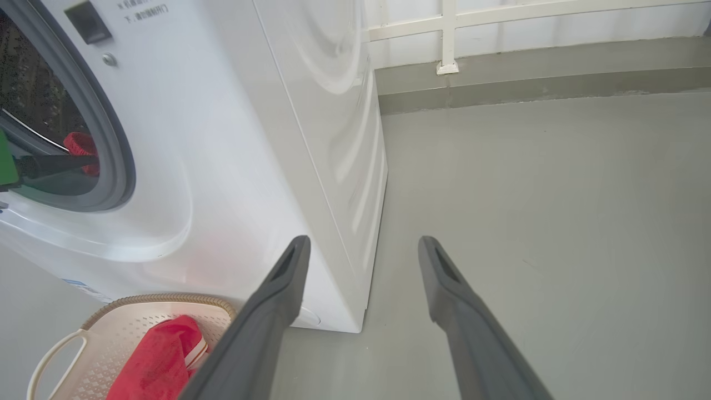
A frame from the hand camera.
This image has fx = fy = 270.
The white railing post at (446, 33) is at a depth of 0.79 m.
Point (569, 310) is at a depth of 0.38 m.
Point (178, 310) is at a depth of 0.39 m.
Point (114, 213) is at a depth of 0.31 m.
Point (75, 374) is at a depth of 0.36 m.
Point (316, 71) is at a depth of 0.25 m.
